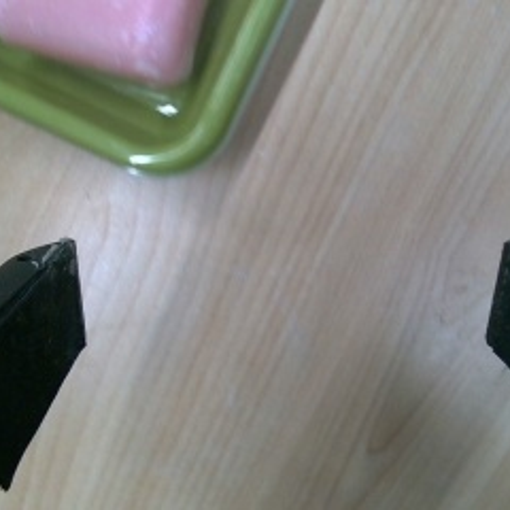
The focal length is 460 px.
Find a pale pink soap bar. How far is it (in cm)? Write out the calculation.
Location: (130, 37)
Edges: (11, 42), (194, 42)
Apparent size = 194 − 11 = 183 px
True size ≈ 4.9 cm
Depth = focal length × true size ÷ apparent size = 460 × 4.9 ÷ 183 = 12.3 cm
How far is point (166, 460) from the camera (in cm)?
19.1
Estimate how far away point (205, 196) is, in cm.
16.4
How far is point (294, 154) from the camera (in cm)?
15.8
